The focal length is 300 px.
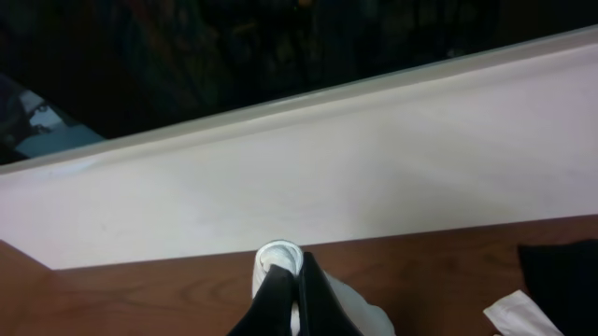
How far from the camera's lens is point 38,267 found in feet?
3.013

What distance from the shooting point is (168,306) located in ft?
2.430

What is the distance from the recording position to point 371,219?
2.171 ft

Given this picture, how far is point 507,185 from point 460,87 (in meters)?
0.247

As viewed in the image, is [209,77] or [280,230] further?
[280,230]

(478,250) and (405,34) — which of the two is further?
(478,250)

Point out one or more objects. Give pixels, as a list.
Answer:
- white cloth [277, 259]

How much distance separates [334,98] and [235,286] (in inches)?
20.02

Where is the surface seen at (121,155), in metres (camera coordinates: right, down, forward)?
(-0.344, -0.022, 0.596)

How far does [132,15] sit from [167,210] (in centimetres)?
41.0

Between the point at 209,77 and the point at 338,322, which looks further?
the point at 209,77

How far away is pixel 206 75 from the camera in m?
0.512

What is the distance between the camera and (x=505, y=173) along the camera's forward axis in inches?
21.32

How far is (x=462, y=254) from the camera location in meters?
0.620

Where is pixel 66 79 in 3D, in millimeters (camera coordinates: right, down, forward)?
(-410, -155, 537)

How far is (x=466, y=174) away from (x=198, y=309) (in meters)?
0.651

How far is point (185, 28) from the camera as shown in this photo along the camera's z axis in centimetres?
46.5

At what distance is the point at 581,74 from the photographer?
0.412 m
